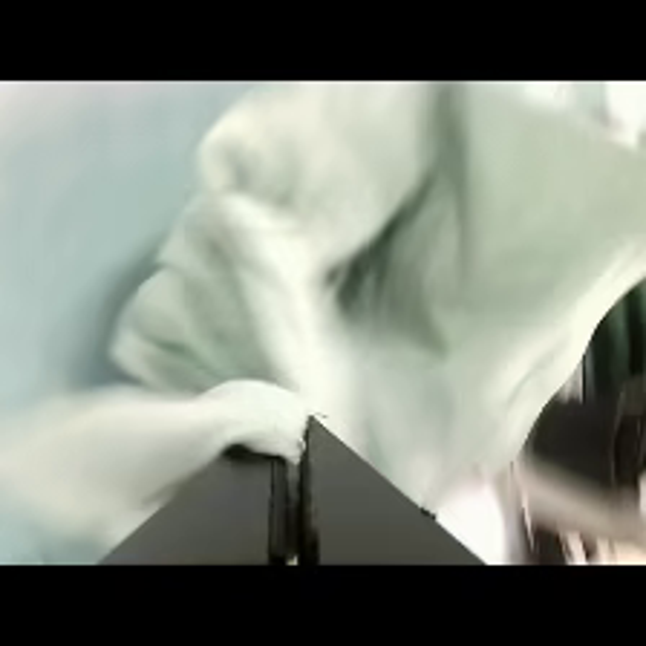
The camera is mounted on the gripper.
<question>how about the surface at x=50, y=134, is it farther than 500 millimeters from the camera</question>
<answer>No.</answer>
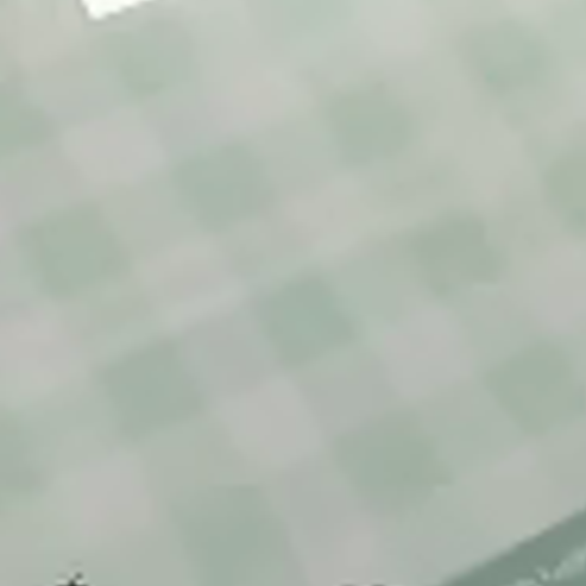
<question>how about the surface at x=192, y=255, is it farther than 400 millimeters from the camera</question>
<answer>Yes.</answer>
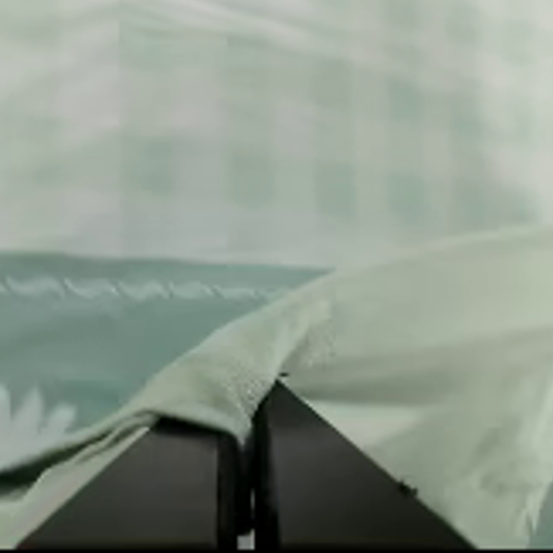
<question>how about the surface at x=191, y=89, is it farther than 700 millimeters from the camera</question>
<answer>No.</answer>
